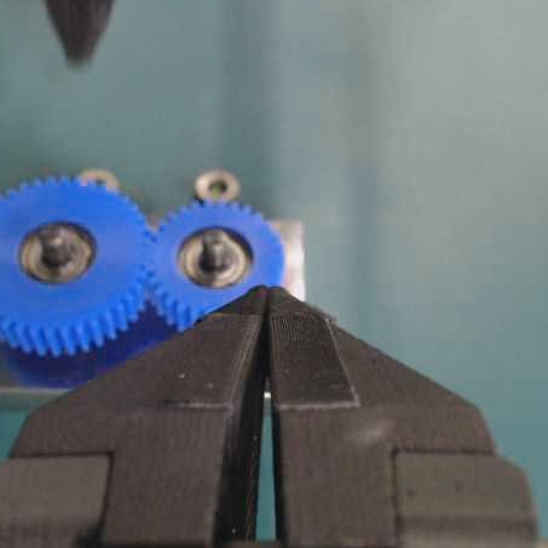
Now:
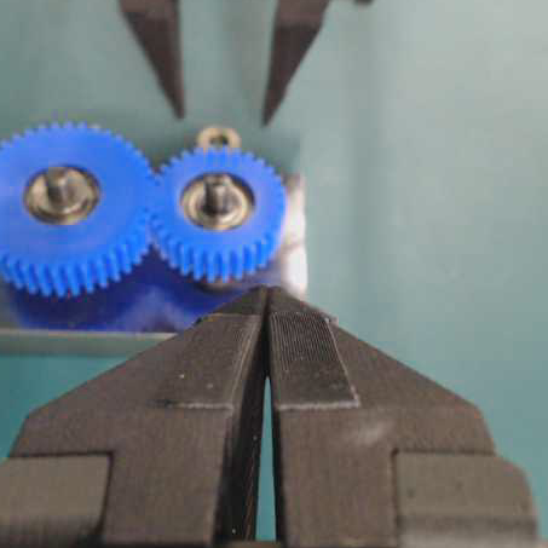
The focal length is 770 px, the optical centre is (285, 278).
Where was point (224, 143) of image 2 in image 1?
[222, 190]
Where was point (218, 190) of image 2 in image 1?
[215, 247]
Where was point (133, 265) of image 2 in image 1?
[130, 323]
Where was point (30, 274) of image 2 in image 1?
[25, 334]
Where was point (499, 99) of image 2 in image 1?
[497, 139]
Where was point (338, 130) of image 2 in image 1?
[336, 173]
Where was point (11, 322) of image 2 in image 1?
[6, 380]
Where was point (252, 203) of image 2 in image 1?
[250, 259]
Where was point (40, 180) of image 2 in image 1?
[35, 239]
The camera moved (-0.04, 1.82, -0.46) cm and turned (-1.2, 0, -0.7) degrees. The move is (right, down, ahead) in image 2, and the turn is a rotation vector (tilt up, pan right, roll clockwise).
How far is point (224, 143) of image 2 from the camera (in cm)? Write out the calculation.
Same point in image 1: (222, 190)
Lens distortion: small
With the camera's turn undone = (222, 190) rotated by (1.2, 0, 0.7) degrees = (223, 173)
Shift in y = 173 − 143 = 30 px
Pixels from centre = 173 − 278 = -105 px
Depth = (focal length × move down − pixels from centre × move ahead) ÷ shift = (770 × 1.82 − (-105) × (-0.46)) ÷ 30 = (1401.4 − 48.3) ÷ 30 = 1353.1 ÷ 30 = 45.1 cm
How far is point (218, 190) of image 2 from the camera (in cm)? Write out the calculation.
Same point in image 1: (215, 247)
Lens distortion: small
With the camera's turn undone = (215, 247) rotated by (1.2, 0, 0.7) degrees = (215, 230)
Shift in y = 230 − 190 = 40 px
Pixels from centre = 230 − 278 = -48 px
Depth = (focal length × move down − pixels from centre × move ahead) ÷ shift = (770 × 1.82 − (-48) × (-0.46)) ÷ 40 = (1401.4 − 22.08) ÷ 40 = 1379.32 ÷ 40 = 34.5 cm
